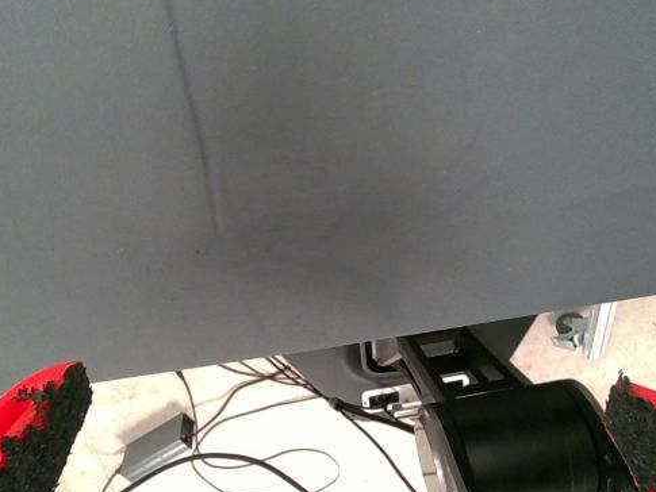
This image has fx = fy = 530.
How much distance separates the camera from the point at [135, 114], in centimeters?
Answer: 20.1 cm
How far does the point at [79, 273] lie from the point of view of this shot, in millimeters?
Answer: 226 mm
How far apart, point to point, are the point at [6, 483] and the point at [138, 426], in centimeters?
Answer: 124.9 cm
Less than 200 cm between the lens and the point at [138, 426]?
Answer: yes
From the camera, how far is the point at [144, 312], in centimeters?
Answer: 23.9 cm
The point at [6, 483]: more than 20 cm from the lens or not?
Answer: no
